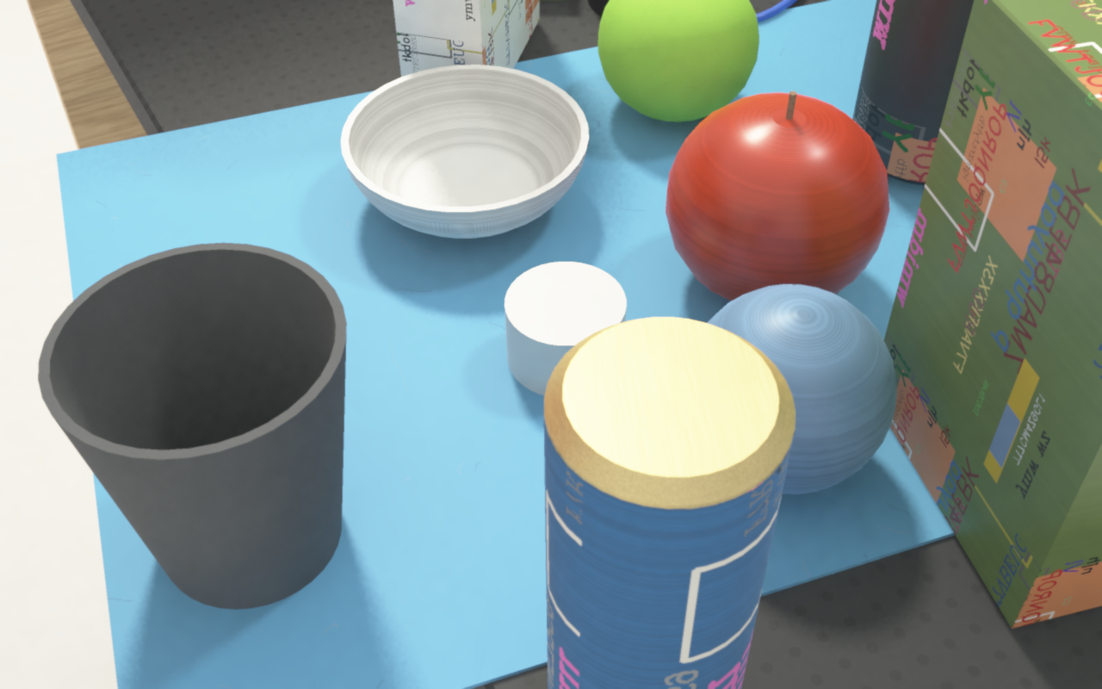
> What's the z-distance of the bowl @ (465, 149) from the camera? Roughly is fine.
53 centimeters
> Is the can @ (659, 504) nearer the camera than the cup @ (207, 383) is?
yep
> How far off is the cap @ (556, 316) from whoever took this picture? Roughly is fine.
43 centimeters
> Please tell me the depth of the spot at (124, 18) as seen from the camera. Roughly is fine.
62 centimeters
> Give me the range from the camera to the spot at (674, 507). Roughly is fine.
24 centimeters
